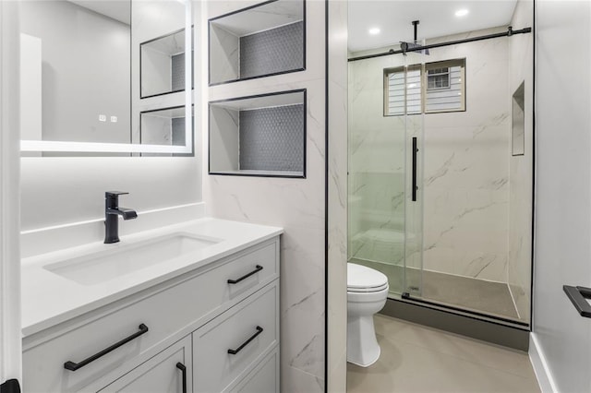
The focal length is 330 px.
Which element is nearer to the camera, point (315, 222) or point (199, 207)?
point (315, 222)

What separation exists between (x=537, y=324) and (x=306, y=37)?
2.10 m

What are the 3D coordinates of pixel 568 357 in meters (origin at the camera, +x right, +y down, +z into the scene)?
(1.18, 0.70, 1.43)

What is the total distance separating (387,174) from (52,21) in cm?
243

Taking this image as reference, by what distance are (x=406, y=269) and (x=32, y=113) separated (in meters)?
2.56

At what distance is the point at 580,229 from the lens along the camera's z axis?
1.27m

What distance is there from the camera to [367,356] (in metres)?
2.04

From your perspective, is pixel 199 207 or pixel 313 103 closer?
pixel 313 103

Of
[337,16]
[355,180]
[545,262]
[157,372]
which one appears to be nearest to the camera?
[157,372]

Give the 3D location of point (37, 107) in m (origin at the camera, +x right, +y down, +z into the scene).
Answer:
(-0.90, -0.31, 1.16)

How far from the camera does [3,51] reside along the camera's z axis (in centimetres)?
34

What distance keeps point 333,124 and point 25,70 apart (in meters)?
1.17

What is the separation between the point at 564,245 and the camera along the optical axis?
147 cm

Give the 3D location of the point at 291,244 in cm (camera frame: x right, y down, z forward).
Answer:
(-2, 23, 157)

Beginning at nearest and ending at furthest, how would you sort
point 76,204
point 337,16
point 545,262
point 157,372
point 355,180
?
point 157,372, point 76,204, point 337,16, point 545,262, point 355,180

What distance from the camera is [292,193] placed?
155 cm

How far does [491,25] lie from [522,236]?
1913 mm

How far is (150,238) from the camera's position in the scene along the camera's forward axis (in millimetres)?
1420

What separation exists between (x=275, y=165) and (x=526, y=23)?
202 cm

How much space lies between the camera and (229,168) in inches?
75.6

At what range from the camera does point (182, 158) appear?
1.73 m

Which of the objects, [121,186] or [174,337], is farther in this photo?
[121,186]

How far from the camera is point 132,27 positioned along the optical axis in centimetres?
148
